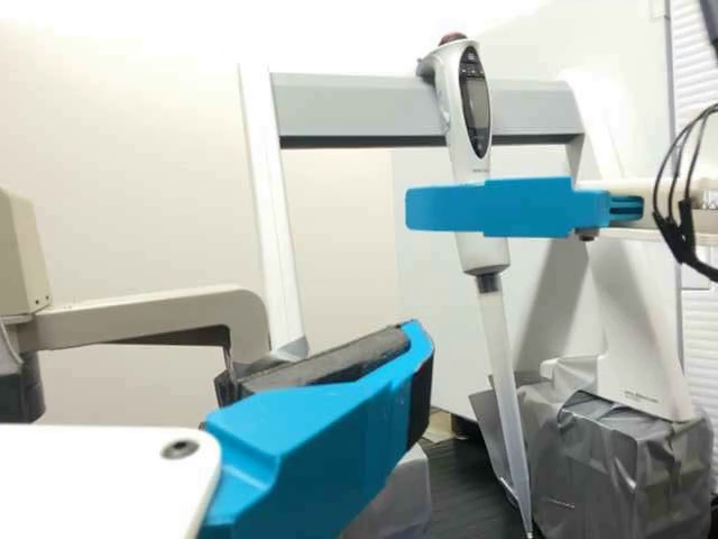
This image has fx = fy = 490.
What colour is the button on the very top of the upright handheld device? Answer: Dark red
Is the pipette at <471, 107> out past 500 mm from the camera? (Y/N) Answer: N
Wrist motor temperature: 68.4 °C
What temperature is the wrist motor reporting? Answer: The wrist motor is reporting 68.4 °C.
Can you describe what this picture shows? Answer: An electronic pipette hangs upright from a grey crossbar with a blue gripper part around it, while another blue and white gripper part sits in the foreground.
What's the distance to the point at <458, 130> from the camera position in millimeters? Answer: 334 mm
